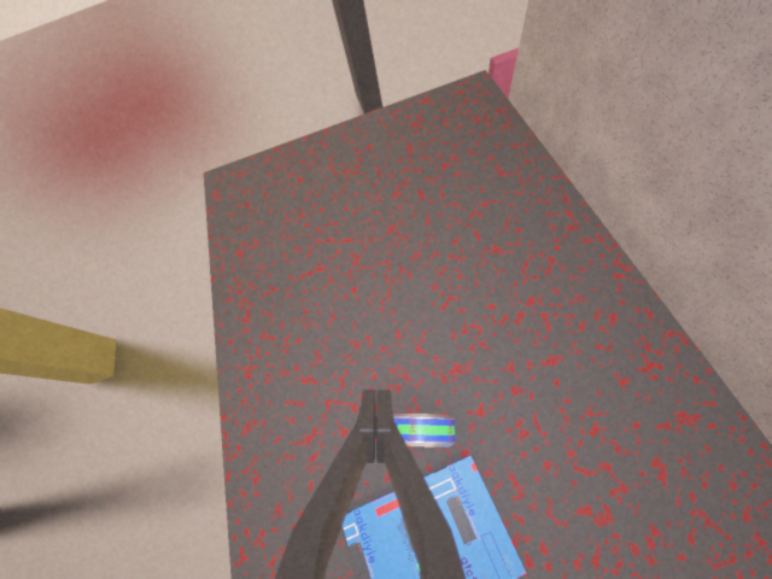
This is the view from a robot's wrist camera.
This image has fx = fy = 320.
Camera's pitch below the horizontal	65°
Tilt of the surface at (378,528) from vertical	90°
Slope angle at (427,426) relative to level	14°
